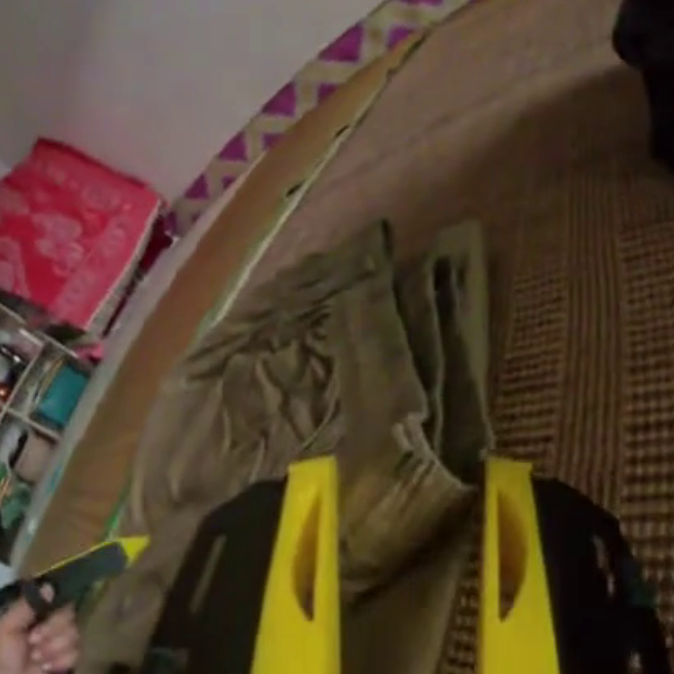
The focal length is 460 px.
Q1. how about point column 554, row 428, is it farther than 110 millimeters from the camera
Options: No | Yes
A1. Yes

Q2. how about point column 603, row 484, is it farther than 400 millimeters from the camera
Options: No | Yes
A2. No

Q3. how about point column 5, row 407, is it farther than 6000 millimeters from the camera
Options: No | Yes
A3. No

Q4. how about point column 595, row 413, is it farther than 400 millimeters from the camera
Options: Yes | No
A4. No

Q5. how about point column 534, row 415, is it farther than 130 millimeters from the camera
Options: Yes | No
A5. Yes

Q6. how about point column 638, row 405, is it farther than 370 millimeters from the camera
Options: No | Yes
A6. No

